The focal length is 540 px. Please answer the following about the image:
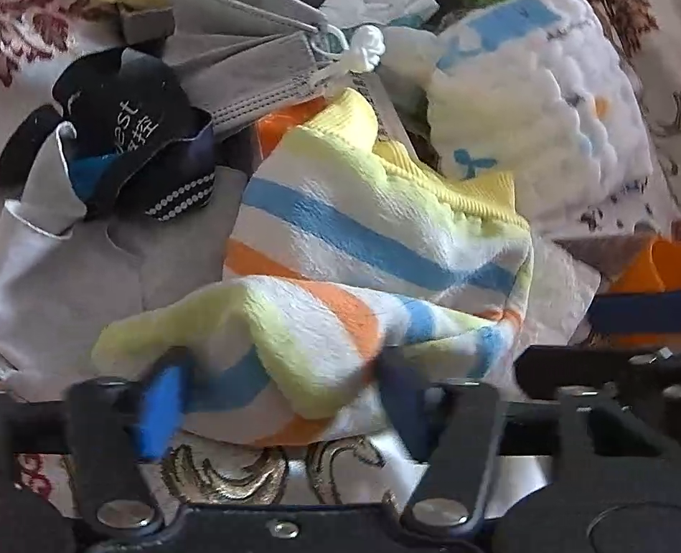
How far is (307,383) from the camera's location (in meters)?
0.143

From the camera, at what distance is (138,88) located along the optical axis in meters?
0.196

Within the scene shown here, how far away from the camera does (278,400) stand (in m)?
0.147

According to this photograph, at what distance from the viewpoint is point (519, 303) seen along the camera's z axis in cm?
20.9

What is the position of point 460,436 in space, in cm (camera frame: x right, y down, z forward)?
(2.0, 2.6, 8.3)

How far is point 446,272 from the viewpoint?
190 millimetres

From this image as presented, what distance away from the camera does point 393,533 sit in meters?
0.061

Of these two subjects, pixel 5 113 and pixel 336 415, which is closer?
pixel 336 415

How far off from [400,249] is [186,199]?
3.24 inches

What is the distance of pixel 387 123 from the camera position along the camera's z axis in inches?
9.85

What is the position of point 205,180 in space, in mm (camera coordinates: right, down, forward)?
(-51, -36, 198)

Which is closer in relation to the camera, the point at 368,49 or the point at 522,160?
the point at 368,49

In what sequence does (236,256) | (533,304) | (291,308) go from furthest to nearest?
(533,304), (236,256), (291,308)

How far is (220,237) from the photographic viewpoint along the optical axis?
0.208 metres

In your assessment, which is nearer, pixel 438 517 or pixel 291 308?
pixel 438 517

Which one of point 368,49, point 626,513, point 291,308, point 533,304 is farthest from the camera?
point 533,304

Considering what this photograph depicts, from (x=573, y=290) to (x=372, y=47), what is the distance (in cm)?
13.3

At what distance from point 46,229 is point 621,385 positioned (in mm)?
203

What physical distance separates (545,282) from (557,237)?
4.2 cm

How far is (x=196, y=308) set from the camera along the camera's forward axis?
143mm

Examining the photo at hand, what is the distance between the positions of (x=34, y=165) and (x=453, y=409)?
17.6cm

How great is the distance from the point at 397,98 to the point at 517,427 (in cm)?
20.6

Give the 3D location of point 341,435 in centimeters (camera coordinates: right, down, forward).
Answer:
(0.1, 5.1, 16.7)
